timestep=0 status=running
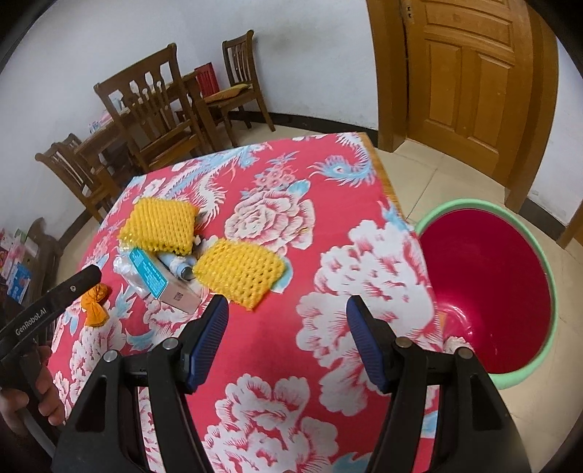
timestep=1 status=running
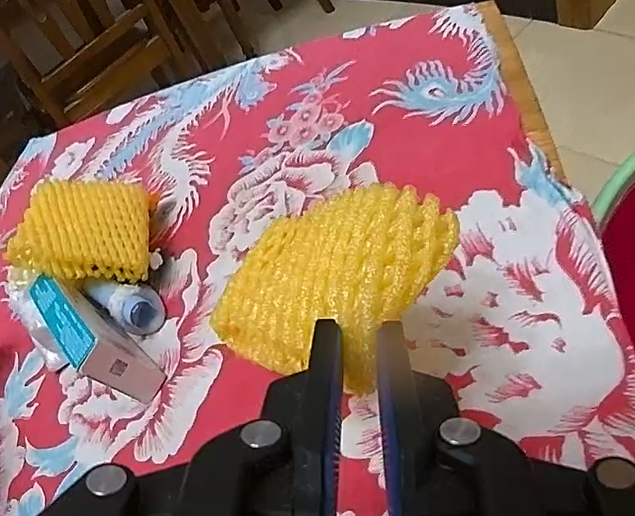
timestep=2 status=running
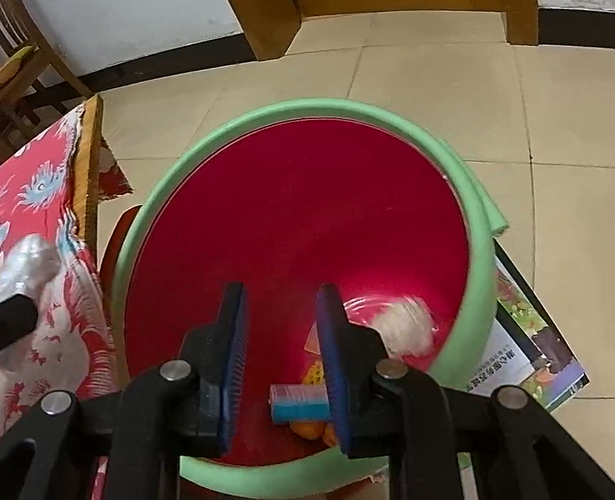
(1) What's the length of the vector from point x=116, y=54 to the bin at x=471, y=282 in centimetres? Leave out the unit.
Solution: 184.6
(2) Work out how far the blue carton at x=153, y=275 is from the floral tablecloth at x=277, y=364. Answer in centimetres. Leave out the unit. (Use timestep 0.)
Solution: 13.4
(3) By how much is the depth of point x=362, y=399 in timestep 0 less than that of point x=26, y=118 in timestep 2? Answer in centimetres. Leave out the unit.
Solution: 161.6
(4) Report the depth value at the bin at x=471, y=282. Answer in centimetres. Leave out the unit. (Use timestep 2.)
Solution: 16.1
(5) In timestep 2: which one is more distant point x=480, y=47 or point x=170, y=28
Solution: point x=170, y=28
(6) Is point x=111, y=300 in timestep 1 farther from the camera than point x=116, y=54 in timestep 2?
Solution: Nope
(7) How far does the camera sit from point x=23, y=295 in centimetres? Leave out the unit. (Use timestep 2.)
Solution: 14.6
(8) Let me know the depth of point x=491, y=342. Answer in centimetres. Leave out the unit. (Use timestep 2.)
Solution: 37.1
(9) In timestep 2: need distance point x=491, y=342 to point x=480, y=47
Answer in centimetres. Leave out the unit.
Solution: 99.9
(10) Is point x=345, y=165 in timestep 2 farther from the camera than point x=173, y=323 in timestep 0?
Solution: Yep
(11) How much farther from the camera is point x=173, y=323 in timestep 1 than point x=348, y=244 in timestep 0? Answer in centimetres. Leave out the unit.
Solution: 6.0
